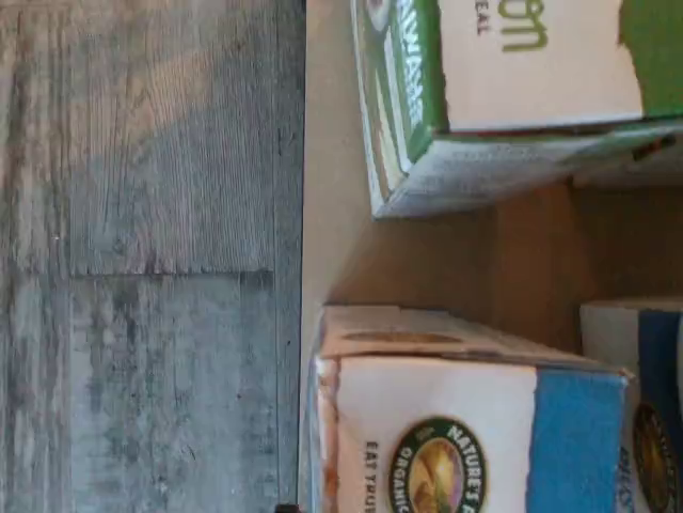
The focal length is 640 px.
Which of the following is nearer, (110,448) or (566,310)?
(566,310)

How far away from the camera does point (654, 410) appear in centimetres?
25.1

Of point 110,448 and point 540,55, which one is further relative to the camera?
point 110,448

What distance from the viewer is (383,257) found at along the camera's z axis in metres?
0.336

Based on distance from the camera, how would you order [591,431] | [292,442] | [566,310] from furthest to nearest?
[292,442] > [566,310] > [591,431]

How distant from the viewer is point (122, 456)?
1.362 ft

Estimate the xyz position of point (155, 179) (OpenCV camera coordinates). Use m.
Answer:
(-0.127, -0.058, 0.420)

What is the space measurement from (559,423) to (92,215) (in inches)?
14.14

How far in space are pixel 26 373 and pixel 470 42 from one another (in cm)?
38.4

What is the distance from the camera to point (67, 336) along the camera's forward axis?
41.7 cm

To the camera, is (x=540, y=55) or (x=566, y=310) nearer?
(x=540, y=55)

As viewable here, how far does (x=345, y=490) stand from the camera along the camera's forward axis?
5.42 inches

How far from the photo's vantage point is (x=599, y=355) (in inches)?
12.08

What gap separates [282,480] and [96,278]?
6.95 inches

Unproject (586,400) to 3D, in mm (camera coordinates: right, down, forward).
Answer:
(50, 28, 137)

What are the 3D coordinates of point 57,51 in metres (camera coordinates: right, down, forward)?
(-0.192, -0.141, 0.424)

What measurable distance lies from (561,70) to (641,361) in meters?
0.162

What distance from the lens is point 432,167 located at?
169 mm

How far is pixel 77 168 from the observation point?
0.421 m

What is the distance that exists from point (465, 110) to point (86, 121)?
35.2 centimetres

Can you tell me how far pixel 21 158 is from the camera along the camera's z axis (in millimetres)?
422

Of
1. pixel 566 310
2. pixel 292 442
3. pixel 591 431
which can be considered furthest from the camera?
pixel 292 442

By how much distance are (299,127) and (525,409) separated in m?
0.315
